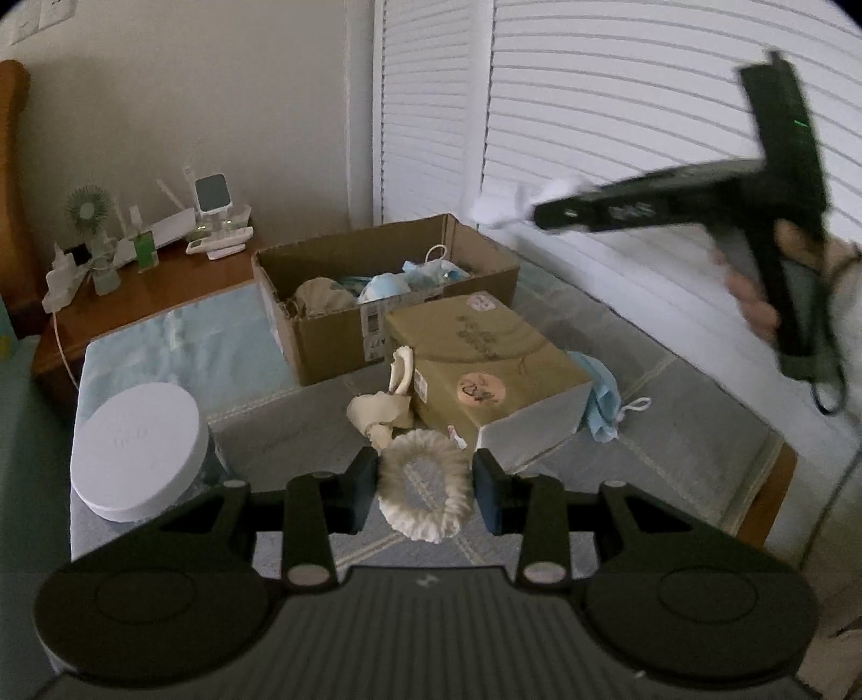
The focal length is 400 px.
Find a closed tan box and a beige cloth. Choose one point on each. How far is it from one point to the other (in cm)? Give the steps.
Closed tan box: at (485, 366), depth ≈ 25.3 cm
Beige cloth: at (318, 296), depth ≈ 35.1 cm
Gap across the image ≈ 14.8 cm
Depth gap = 35.1 - 25.3 = 9.8 cm
Straight-line distance = √(gap across the image² + depth gap²) = √(14.8² + 9.8²) = 17.8 cm
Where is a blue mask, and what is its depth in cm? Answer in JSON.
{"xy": [606, 401], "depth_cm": 27.6}
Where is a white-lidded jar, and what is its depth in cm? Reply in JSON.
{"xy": [138, 442], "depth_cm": 18.2}
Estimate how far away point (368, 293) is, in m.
0.335
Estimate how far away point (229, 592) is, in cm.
5.1
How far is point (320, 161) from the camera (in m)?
0.902
